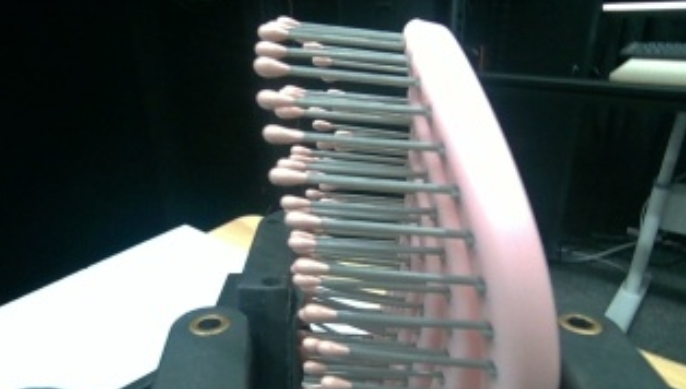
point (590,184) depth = 156.8 centimetres
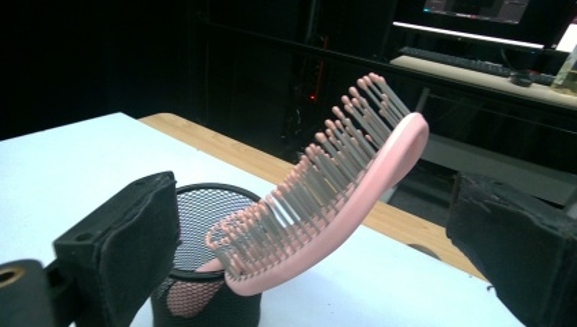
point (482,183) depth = 7.6 centimetres
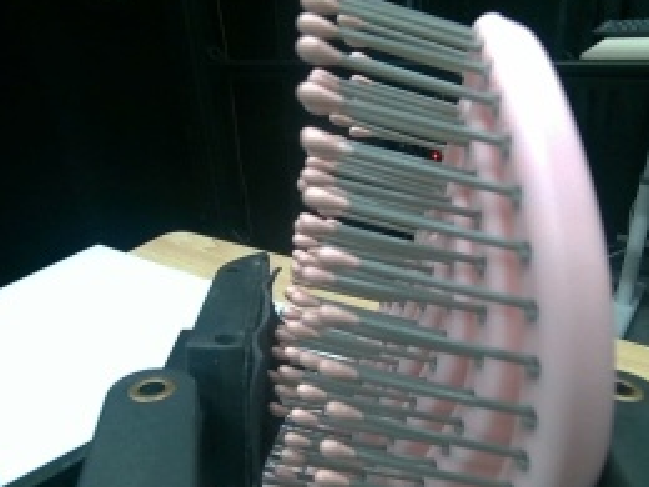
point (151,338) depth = 40.0 centimetres
